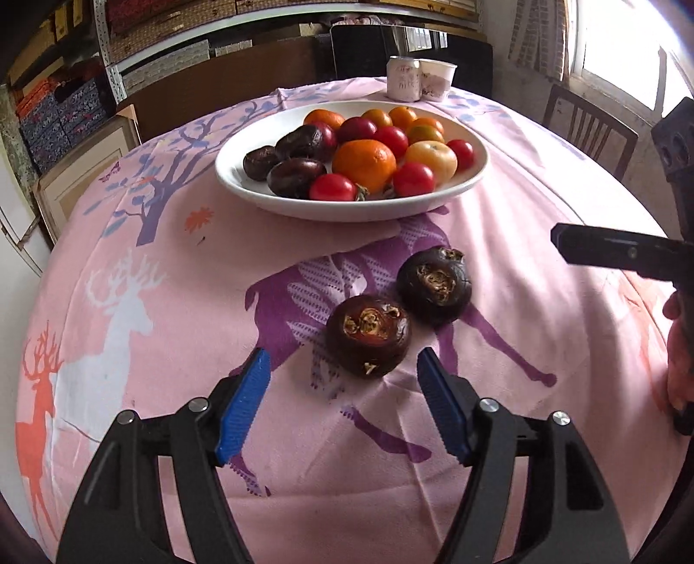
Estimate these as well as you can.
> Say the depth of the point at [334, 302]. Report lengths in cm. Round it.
roughly 15 cm
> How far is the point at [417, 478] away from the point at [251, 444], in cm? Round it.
roughly 8 cm
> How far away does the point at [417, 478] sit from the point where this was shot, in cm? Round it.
roughly 9 cm
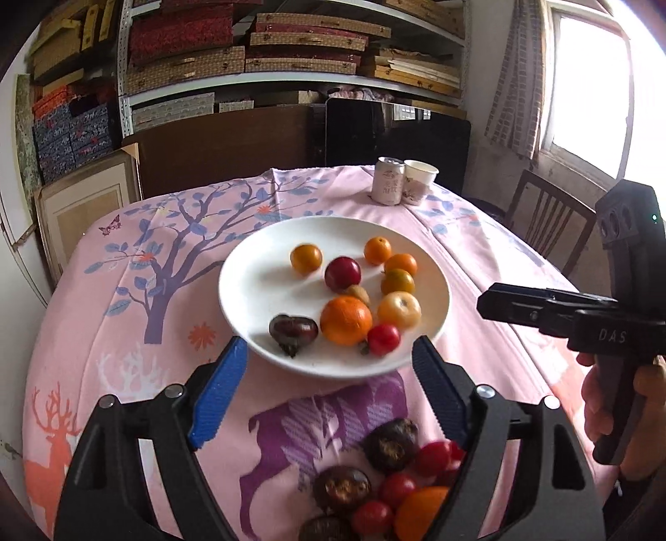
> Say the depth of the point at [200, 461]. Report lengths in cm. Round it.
roughly 14 cm
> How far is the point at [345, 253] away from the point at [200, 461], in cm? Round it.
roughly 31 cm
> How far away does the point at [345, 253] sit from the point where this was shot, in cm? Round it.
roughly 36 cm
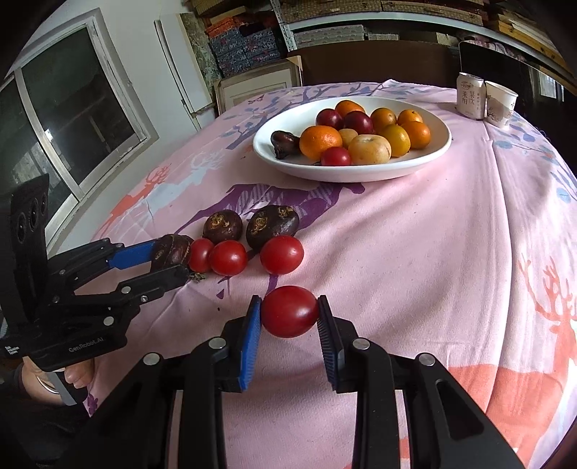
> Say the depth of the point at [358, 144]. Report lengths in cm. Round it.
roughly 19 cm
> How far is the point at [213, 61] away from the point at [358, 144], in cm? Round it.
roughly 170 cm
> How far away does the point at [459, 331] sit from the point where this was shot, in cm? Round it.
roughly 10 cm
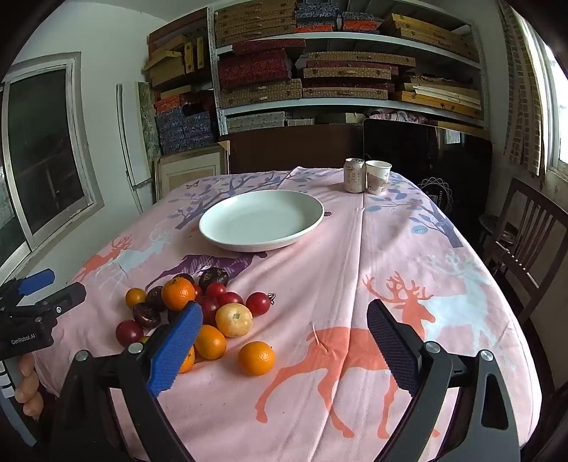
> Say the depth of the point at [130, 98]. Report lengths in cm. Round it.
roughly 104 cm
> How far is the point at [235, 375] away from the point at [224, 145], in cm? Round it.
roughly 141 cm
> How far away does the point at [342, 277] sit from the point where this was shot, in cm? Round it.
roughly 31 cm
